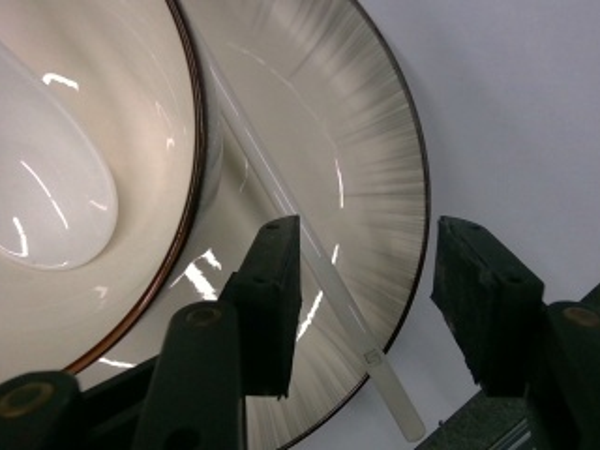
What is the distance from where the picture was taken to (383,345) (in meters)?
0.132

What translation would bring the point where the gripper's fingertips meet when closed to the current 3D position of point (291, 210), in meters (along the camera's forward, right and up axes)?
(0.034, -0.021, 0.011)

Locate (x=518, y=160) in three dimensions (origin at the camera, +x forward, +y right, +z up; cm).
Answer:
(15.3, 8.6, 2.6)

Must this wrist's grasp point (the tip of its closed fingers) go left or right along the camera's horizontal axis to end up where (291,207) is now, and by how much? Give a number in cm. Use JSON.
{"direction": "left", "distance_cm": 2.1}

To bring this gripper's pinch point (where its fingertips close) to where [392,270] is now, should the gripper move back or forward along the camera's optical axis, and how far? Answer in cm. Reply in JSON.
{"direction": "forward", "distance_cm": 2.2}

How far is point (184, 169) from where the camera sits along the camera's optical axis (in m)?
0.127

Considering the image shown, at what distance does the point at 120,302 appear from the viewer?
0.128 metres

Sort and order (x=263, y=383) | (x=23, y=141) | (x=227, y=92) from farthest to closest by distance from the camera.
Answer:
(x=227, y=92) → (x=23, y=141) → (x=263, y=383)

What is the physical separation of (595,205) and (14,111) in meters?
0.200

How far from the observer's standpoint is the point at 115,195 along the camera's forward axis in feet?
0.414

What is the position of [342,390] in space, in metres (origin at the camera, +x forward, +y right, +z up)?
(0.135, 0.014, -0.055)

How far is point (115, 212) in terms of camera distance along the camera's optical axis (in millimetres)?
128

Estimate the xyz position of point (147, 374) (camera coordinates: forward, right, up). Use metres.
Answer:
(0.068, -0.024, -0.024)

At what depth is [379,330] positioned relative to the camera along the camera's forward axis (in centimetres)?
13.4

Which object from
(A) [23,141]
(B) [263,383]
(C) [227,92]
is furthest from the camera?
(C) [227,92]

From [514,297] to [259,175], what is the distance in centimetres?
9.8

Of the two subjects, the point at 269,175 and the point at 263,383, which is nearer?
the point at 263,383

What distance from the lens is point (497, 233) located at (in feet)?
0.511

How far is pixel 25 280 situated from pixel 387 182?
11.8 centimetres

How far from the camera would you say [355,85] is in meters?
0.131

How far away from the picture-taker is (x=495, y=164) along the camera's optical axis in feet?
0.503

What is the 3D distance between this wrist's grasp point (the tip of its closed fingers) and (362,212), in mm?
31

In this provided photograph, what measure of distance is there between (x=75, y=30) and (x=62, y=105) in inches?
1.04

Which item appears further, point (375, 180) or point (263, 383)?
point (375, 180)

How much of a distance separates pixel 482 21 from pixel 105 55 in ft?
0.433

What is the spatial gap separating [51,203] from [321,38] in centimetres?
9.6

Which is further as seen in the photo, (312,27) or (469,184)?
(469,184)
